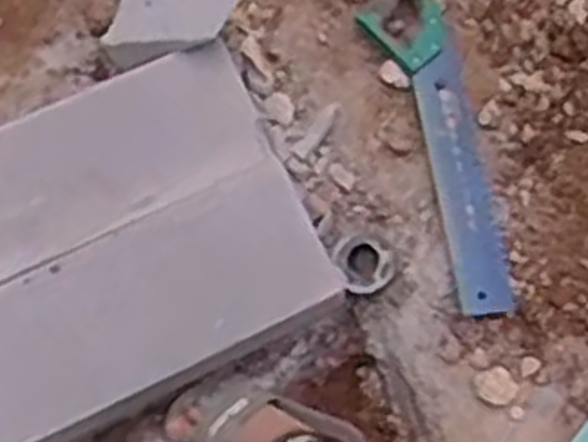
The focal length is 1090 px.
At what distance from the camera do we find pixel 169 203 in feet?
4.680

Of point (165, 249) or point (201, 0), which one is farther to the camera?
point (201, 0)

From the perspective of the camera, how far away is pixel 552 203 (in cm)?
143.1

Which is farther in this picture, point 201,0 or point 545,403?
point 201,0

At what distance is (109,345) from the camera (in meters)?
1.416

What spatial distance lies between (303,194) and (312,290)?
129mm

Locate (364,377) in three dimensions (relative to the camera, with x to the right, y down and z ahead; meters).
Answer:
(0.094, 0.207, 1.456)

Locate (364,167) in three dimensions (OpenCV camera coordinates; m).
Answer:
(0.096, -0.072, 1.476)

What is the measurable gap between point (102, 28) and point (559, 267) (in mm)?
745

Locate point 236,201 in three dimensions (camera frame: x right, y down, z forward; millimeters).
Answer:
(-74, -25, 1407)

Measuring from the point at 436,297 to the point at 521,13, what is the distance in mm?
444

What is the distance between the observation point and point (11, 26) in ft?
5.271

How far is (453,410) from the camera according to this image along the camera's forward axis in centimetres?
138.4

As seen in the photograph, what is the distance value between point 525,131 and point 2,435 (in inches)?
31.04

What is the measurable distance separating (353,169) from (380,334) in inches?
8.84

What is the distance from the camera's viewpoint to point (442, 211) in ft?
4.696

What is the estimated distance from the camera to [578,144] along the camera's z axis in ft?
4.749

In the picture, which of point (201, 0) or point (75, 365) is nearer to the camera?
point (75, 365)

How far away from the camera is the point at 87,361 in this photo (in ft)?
4.631

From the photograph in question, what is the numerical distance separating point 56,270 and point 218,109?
0.958 feet

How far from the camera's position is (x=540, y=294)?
1397 millimetres
